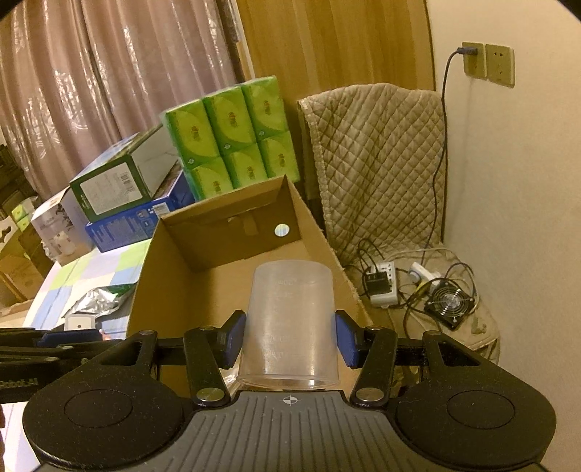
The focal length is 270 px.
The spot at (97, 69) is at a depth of 96 cm.
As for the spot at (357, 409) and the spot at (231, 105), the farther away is the spot at (231, 105).
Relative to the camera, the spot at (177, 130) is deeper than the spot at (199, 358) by 39 cm.
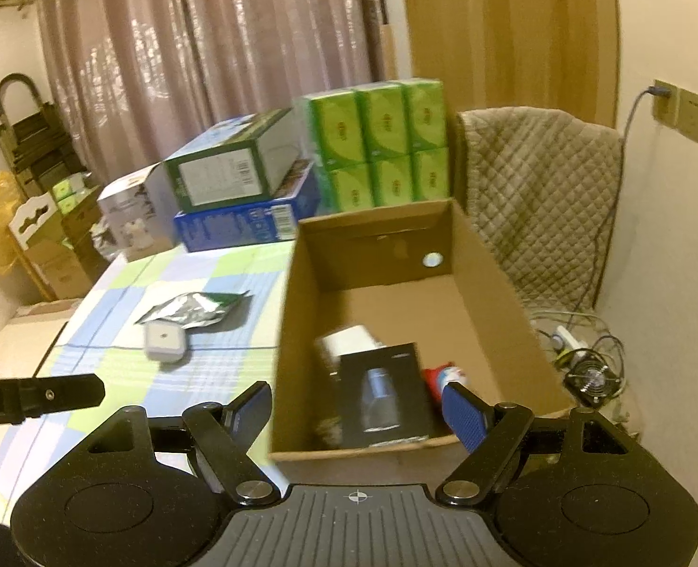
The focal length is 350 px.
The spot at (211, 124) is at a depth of 144 cm.
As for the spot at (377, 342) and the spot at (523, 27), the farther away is the spot at (523, 27).
